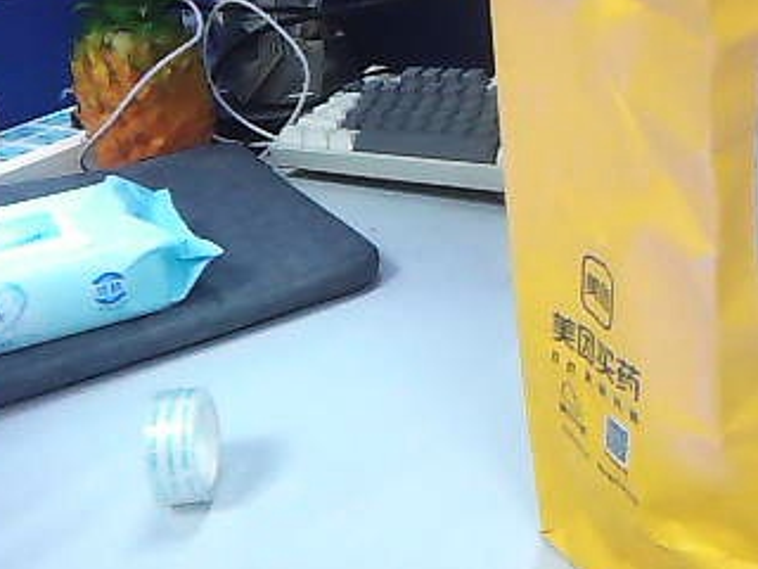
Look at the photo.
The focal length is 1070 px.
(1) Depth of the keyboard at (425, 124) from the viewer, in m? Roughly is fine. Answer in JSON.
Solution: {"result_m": 0.76}
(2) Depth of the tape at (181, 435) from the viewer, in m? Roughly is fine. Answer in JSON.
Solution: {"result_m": 0.43}
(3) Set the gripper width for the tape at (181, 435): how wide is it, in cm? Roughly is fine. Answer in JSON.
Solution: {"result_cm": 3}
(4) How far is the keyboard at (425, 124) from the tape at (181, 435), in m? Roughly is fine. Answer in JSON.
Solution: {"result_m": 0.38}
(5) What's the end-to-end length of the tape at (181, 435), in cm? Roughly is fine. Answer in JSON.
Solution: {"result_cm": 5}
